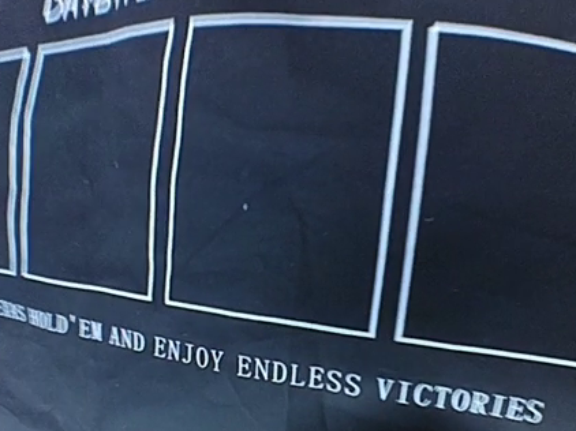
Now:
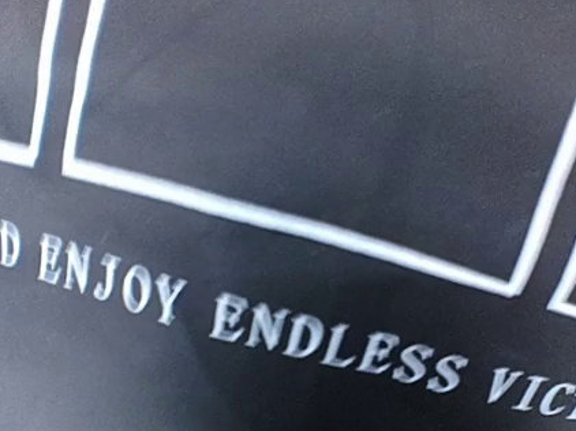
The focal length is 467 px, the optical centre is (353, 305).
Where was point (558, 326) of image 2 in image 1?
[405, 350]
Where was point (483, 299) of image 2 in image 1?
[359, 341]
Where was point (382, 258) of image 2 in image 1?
[307, 328]
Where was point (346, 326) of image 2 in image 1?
[296, 365]
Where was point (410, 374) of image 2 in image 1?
[334, 387]
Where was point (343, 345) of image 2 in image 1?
[298, 375]
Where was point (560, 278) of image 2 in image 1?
[395, 324]
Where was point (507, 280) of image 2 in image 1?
[367, 330]
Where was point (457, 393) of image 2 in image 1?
[362, 395]
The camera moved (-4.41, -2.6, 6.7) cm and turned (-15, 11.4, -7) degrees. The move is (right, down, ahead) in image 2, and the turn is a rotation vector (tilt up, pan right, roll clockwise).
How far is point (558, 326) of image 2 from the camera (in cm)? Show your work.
Match in image 1: (405, 350)
Lens distortion: too large to triangulate
Estimated depth ≈ 6.9 cm
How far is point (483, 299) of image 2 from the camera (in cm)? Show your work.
Match in image 1: (359, 341)
Lens distortion: small
Without the rotation = (359, 341) rotated by (15, -11.4, 7) degrees = (267, 212)
Shift in x = 267 − 483 = -216 px
Pixels from centre = 267 − 353 = -86 px
Depth = (focal length × move right − pixels from centre × move ahead) / shift = (467 × (-4.41) − (-86) × 6.7) / (-216) = (-2059.47 − (-576.2)) / (-216) = -1483.27 / (-216) = 6.9 cm
